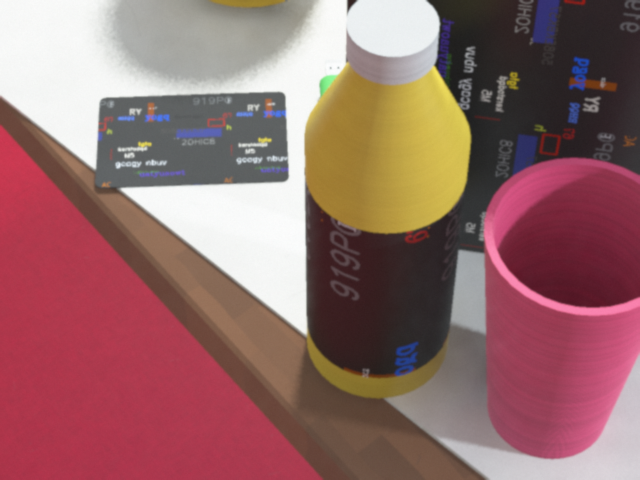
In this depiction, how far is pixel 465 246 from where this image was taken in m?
0.681

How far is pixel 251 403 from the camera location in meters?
1.648

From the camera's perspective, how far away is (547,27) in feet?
1.878

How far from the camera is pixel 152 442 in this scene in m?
1.620

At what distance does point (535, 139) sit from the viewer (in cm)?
62.0

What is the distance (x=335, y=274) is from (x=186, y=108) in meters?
0.180

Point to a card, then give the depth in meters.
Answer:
(192, 140), 0.722 meters

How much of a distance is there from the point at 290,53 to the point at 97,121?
9.8 centimetres

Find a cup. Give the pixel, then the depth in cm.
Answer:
[571, 262], 60.4 cm

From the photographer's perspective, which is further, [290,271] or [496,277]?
[290,271]

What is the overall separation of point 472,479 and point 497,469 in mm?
10

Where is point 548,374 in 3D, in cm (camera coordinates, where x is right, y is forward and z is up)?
(8.1, 56.6, -4.8)

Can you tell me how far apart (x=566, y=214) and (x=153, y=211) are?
7.80 inches

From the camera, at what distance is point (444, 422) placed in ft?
2.076

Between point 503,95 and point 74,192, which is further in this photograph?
point 74,192

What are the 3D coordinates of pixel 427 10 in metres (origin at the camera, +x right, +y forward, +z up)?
(0.035, 0.517, 0.074)

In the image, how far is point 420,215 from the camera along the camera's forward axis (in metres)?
0.550

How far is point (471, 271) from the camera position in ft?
2.224
